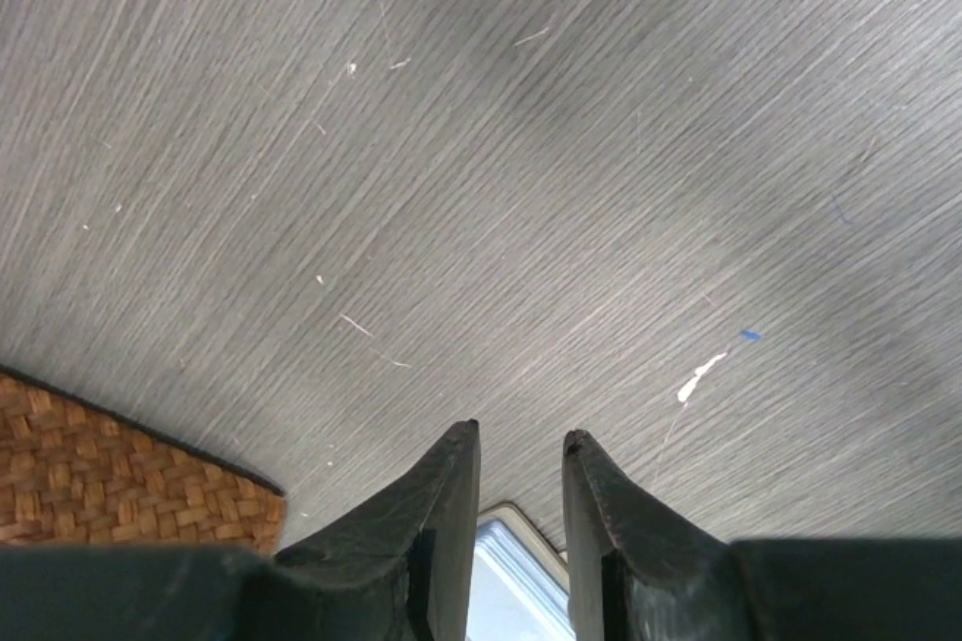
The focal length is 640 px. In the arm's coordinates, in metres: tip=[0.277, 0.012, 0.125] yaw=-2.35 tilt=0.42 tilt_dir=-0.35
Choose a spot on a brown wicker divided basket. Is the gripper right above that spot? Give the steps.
Brown wicker divided basket: pixel (38, 473)
Going straight down, the gripper lands at: (575, 266)
Gap right in the picture ≈ -0.239 m
Gap up in the picture ≈ -0.095 m
Picture right, in the arm's axes = (cos(yaw), sin(yaw)) = (cos(-2.35), sin(-2.35)) = (-0.703, -0.711)
Picture up, in the arm's axes = (-sin(yaw), cos(yaw)) = (0.711, -0.703)
Move = gap right × picture right + gap up × picture up = -0.239 × (-0.703, -0.711) + (-0.095) × (0.711, -0.703) = (0.100, 0.237) m
New position = tip + move = (0.277, 0.012) + (0.100, 0.237) = (0.377, 0.249) m
Distance to move = √(0.100² + 0.237²) = 0.257 m
Lined up (within 0.02 m)? 0.257 ≥ 0.02, so no
